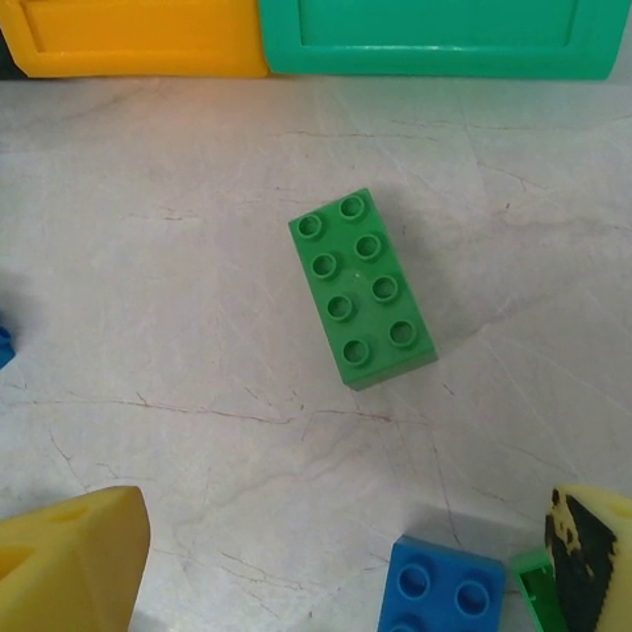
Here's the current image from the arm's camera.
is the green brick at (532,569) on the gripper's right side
yes

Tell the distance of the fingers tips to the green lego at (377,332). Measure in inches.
roughly 3.2 in

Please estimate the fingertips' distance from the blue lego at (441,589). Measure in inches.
roughly 2.8 in

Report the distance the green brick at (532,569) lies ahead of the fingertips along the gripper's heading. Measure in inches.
roughly 1.1 in

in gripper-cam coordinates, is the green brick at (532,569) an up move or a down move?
down

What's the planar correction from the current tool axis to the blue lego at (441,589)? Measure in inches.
right 1.1 in, down 2.3 in

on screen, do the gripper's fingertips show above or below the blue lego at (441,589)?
above

